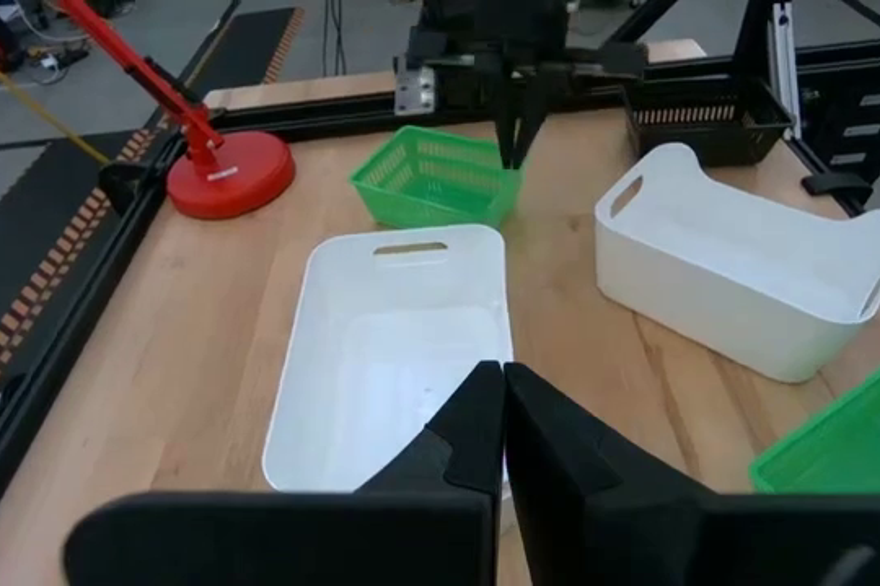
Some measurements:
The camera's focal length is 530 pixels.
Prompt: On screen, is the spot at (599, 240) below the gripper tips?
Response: no

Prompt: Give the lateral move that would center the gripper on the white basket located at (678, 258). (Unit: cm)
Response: 14.9 centimetres to the right

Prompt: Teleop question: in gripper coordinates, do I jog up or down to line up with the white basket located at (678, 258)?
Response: down

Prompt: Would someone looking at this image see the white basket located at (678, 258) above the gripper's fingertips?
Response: yes

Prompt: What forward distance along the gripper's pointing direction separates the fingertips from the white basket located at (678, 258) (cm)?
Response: 26.3 centimetres

